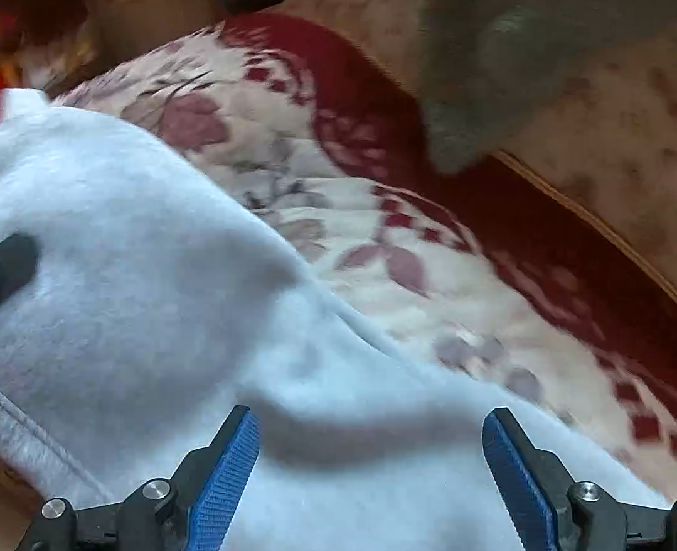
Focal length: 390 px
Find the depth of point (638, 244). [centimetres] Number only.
25.2
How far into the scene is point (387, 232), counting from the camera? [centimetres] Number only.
33.2
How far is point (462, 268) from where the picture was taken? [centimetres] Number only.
29.5
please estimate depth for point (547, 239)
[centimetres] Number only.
30.6
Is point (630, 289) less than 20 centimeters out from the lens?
no
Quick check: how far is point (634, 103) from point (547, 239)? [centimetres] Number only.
15.7
